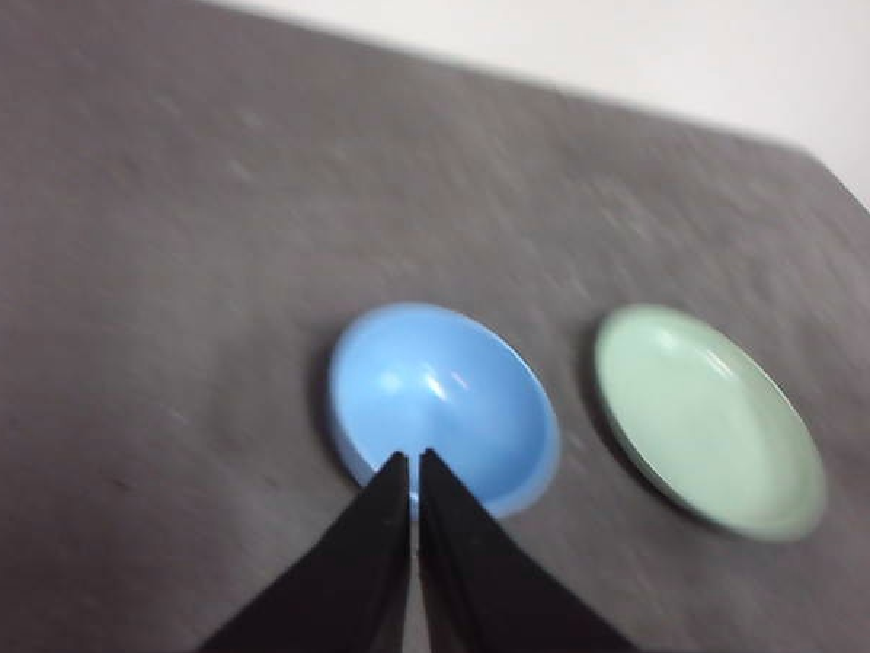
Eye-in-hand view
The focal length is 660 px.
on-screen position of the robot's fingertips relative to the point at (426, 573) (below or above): above
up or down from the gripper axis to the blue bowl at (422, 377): down
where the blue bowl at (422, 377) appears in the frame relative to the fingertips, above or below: above
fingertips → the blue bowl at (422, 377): 11.7 in
